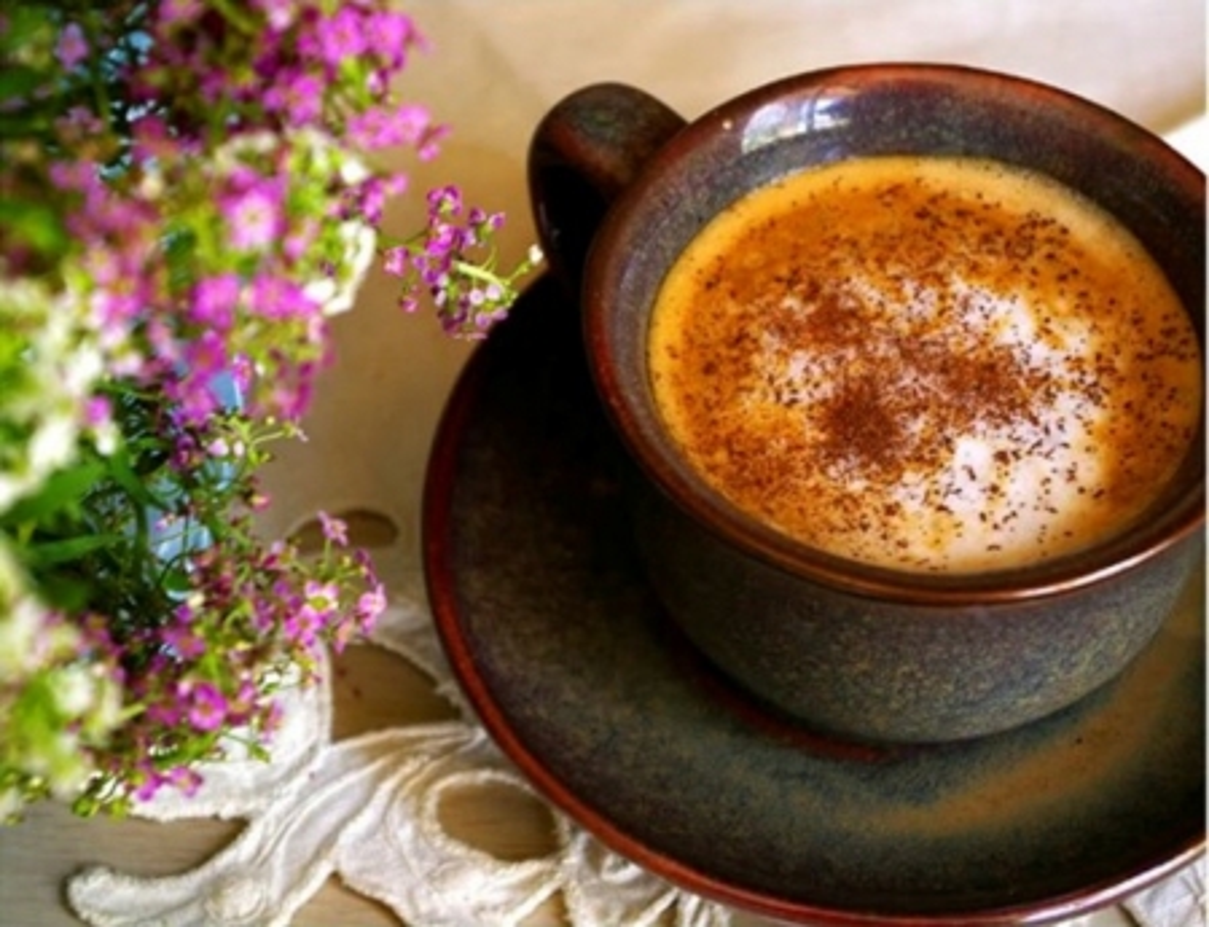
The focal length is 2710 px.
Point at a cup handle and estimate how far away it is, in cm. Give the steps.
Location: (589, 165)
Opposite edges: (546, 259), (630, 87)
Apparent size = √((630 - 546)² + (259 - 87)²) = 191 px
Real size ≈ 3.0 cm
Distance from the camera = focal length · real size / apparent size = 2710 · 3.0 / 191 = 42.6 cm
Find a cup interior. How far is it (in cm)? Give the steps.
Location: (885, 130)
Opposite edges: (589, 275), (1202, 259)
Apparent size = √((1202 - 589)² + (275 - 259)²) = 613 px
Real size ≈ 9.6 cm
Distance from the camera = focal length · real size / apparent size = 2710 · 9.6 / 613 = 42.4 cm
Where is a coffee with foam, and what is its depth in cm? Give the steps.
Location: (928, 364)
Opposite edges: (654, 326), (1196, 401)
Apparent size = √((1196 - 654)² + (401 - 326)²) = 547 px
Real size ≈ 8.3 cm
Distance from the camera = focal length · real size / apparent size = 2710 · 8.3 / 547 = 41.1 cm
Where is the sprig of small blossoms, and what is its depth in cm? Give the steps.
Location: (458, 267)
Opposite edges: (428, 194), (493, 326)
Apparent size = √((493 - 428)² + (326 - 194)²) = 147 px
Real size ≈ 2.0 cm
Distance from the camera = focal length · real size / apparent size = 2710 · 2.0 / 147 = 36.9 cm
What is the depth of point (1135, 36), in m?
0.514
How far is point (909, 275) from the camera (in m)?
0.423
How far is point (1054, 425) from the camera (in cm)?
40.4
